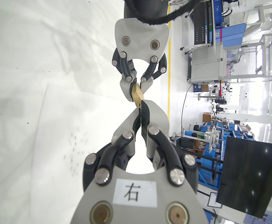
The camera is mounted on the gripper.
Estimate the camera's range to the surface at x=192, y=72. about 2.98m
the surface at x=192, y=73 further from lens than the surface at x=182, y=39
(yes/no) yes
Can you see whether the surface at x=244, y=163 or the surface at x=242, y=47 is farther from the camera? the surface at x=242, y=47
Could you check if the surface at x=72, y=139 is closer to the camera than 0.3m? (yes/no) yes
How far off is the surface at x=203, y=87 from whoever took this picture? about 3.42m
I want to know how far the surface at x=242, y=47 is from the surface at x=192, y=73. about 1.24m
